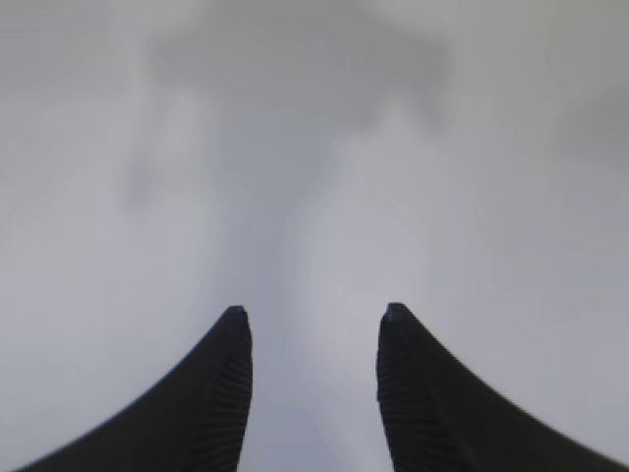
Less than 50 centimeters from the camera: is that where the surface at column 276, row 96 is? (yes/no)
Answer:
yes
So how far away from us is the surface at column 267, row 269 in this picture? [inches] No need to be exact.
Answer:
11 inches
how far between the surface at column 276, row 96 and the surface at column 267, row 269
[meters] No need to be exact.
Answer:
0.10 meters
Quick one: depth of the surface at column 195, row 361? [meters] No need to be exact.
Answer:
0.09 meters
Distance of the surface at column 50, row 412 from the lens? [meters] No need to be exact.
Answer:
0.31 meters
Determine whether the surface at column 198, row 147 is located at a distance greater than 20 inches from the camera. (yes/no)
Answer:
no
